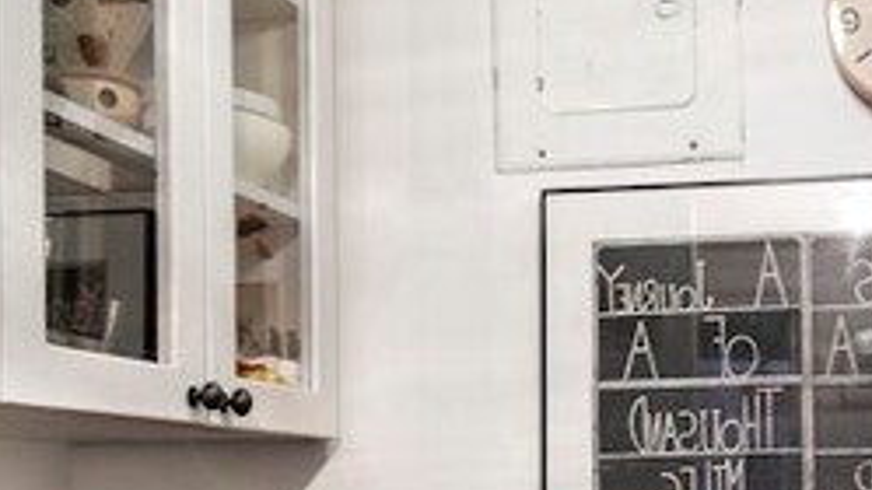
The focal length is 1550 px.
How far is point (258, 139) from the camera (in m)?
1.886
